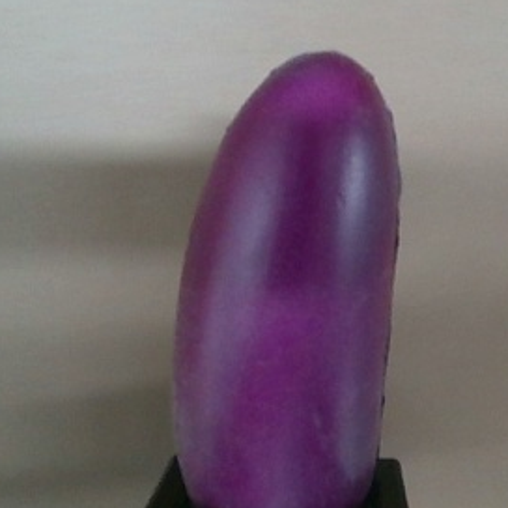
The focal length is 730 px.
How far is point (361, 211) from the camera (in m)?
0.116
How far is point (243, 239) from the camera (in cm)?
11.5
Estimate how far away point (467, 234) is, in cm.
25.6
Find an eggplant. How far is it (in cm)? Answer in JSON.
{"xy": [292, 253], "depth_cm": 11.4}
